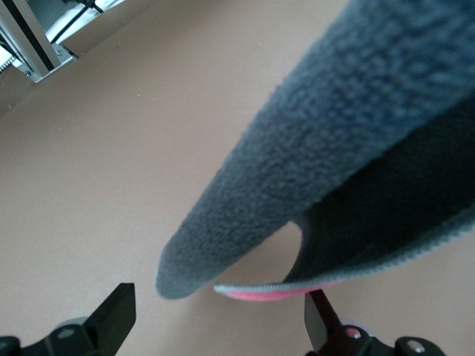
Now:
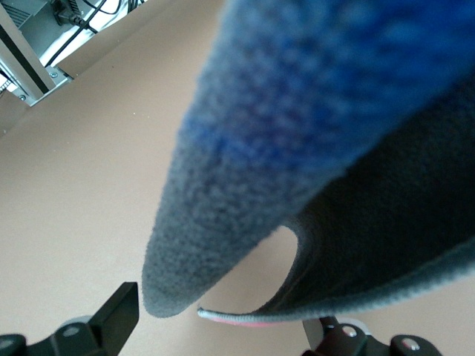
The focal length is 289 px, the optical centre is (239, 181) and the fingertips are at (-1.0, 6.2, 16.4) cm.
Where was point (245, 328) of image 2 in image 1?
[253, 303]
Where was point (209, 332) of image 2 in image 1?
[208, 315]
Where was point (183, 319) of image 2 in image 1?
[191, 300]
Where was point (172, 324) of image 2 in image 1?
[175, 306]
